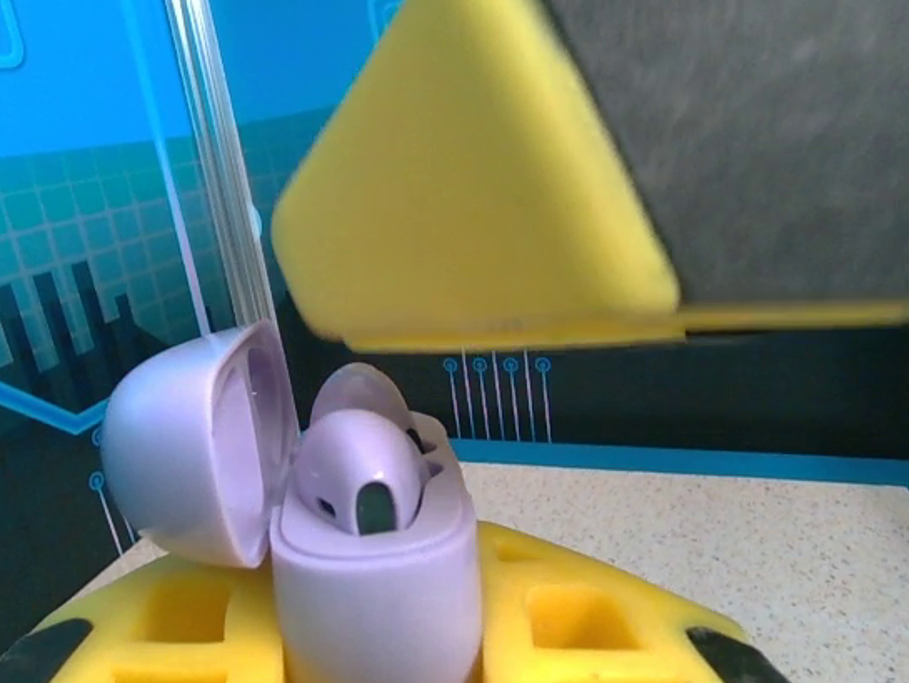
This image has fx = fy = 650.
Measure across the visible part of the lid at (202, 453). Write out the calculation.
Physical size ~ 2.4 cm
Endpoints: (179, 346), (228, 566)
Size in pixels = sqrt((228 - 179)**2 + (566 - 346)**2) = 225 px
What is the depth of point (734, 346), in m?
0.643
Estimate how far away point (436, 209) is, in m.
0.054
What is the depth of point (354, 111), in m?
0.059
